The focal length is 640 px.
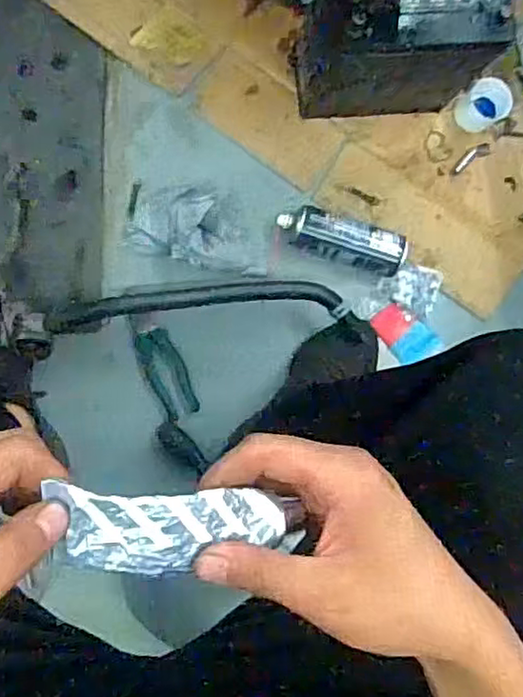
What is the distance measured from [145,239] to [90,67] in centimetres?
28.6

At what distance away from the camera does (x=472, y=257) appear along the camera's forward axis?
3.325 ft

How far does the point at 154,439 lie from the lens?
0.89 metres

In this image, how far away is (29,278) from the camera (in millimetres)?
851

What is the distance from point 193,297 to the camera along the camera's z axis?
896mm

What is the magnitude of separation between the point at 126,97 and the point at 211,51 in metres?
0.15

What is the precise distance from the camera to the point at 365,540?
0.30 meters

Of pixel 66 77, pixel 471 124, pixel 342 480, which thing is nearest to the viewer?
pixel 342 480

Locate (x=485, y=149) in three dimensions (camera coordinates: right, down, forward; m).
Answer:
(0.343, -0.310, 1.028)

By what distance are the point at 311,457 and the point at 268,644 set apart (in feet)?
0.77

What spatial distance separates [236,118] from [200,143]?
0.07 meters

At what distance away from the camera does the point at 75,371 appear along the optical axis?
85.2cm

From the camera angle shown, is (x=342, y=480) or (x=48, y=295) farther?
(x=48, y=295)

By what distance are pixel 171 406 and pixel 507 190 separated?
2.025 ft

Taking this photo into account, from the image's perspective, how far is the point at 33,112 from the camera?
90.5 cm

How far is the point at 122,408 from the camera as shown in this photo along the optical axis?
0.88 m

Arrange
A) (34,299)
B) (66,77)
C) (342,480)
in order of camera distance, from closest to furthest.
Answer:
(342,480)
(34,299)
(66,77)

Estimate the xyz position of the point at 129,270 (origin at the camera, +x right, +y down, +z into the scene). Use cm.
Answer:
(-19.0, -11.1, 89.2)

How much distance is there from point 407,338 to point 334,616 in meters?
0.72

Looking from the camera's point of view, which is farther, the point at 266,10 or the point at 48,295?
the point at 266,10

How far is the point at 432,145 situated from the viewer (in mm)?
1012

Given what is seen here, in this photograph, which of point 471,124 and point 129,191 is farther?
point 471,124

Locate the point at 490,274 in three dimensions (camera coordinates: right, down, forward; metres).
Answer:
(0.348, -0.115, 1.024)
